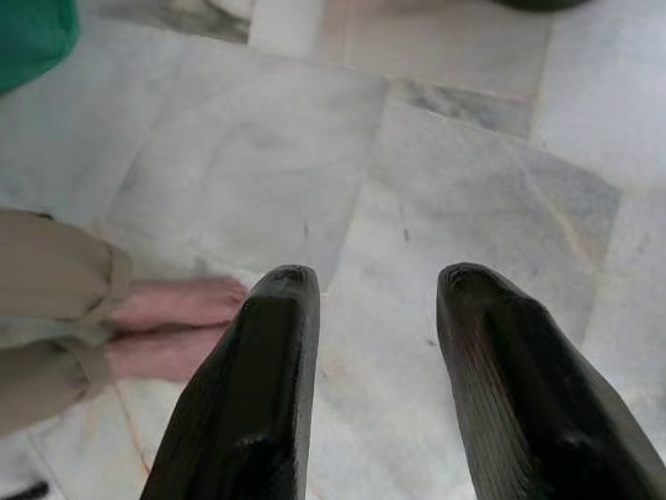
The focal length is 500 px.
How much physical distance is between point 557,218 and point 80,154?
0.739m

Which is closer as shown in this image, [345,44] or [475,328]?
[475,328]

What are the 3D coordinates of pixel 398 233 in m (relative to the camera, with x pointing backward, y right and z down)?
(-0.672, 0.088, -0.023)

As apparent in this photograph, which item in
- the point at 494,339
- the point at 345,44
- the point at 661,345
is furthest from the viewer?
the point at 345,44

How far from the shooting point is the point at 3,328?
84.4cm

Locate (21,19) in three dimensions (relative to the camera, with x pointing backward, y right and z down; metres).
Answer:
(-0.816, -0.506, -0.375)

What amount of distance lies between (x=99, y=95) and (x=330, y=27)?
0.401 m

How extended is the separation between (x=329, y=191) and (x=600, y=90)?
37.4 cm

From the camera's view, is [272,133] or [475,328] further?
[272,133]

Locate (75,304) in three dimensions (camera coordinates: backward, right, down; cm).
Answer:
(-56.6, -28.9, 6.1)

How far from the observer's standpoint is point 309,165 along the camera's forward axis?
0.710 m

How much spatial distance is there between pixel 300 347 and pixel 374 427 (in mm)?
626

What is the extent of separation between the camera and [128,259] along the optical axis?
2.145ft

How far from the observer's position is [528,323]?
0.231 feet

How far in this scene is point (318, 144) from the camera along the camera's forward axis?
709mm

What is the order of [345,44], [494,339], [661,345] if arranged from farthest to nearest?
[345,44] → [661,345] → [494,339]

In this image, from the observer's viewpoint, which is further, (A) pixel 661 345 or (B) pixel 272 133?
(B) pixel 272 133

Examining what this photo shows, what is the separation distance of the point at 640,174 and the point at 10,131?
0.968m

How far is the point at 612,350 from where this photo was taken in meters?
0.601

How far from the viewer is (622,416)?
0.198 ft

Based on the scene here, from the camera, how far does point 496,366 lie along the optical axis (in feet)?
0.221

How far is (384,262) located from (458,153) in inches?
6.95

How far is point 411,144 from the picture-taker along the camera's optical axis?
0.677 meters
